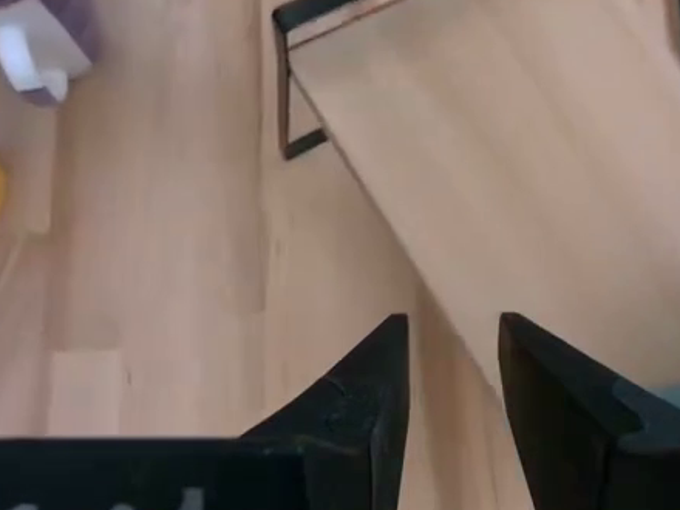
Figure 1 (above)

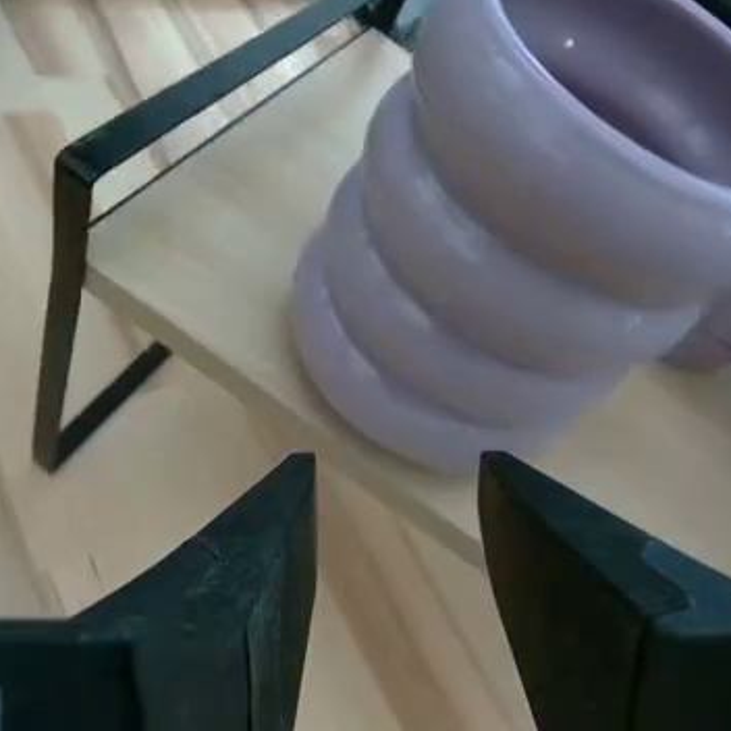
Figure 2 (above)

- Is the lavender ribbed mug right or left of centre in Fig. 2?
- right
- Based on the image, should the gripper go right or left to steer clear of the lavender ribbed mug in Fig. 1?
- right
